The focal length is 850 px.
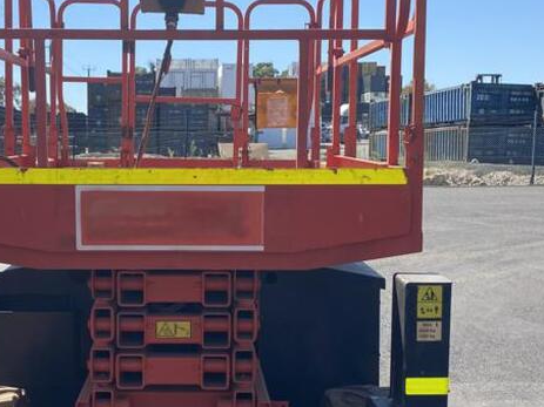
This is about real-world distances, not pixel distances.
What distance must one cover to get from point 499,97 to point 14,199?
34.1 metres

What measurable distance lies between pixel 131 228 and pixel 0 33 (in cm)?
99

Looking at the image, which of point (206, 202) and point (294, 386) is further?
point (294, 386)

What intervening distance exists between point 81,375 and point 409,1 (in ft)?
8.17

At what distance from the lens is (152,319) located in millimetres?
3801

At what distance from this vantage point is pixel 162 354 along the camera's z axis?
3.87 m

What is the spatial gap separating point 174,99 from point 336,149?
44.1 inches

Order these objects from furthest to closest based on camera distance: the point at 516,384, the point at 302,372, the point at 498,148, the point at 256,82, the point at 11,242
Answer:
the point at 498,148, the point at 516,384, the point at 256,82, the point at 302,372, the point at 11,242

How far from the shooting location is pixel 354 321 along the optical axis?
15.2 feet

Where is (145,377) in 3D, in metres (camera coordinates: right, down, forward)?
(-0.58, 0.80, 3.82)

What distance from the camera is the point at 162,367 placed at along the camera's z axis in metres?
3.83

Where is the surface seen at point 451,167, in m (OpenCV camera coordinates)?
(7.22, -1.45, 35.25)

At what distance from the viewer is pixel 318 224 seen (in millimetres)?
3496

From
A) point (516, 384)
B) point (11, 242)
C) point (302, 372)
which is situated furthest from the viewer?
point (516, 384)

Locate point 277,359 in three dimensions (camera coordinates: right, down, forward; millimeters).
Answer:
(29, 861, 4646)

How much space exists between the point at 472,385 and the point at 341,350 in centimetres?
304

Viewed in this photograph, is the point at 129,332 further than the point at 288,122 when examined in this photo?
No

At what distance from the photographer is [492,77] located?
35.5m

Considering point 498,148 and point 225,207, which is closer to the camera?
point 225,207

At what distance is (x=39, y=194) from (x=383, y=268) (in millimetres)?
9778

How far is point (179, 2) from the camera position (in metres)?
4.31

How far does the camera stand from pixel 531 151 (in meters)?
35.6

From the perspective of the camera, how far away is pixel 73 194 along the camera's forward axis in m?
3.39
